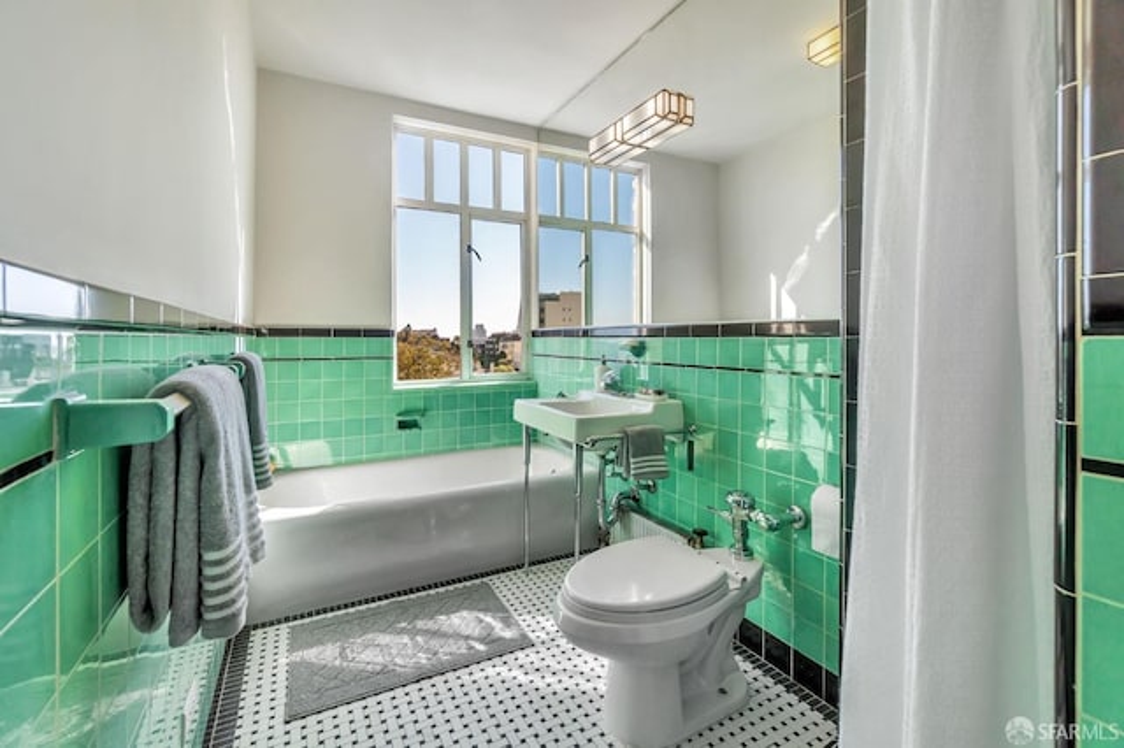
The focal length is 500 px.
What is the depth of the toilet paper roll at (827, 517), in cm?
155.8
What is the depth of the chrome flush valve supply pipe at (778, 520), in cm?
171.9
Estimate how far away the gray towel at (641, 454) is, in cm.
205.7
